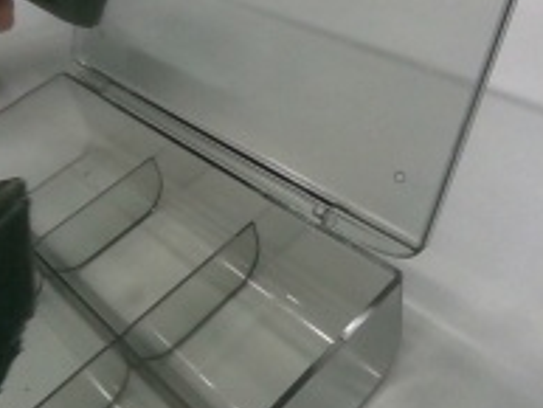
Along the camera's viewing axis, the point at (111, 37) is 25 centimeters out.
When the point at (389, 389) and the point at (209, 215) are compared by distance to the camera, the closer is the point at (389, 389).
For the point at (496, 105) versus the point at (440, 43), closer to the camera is the point at (440, 43).
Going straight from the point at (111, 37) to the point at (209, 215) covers 9 centimeters.
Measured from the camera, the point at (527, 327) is 20 centimeters away.
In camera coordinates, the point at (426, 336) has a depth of 20 centimeters.
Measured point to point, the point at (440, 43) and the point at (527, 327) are 9 centimeters apart.
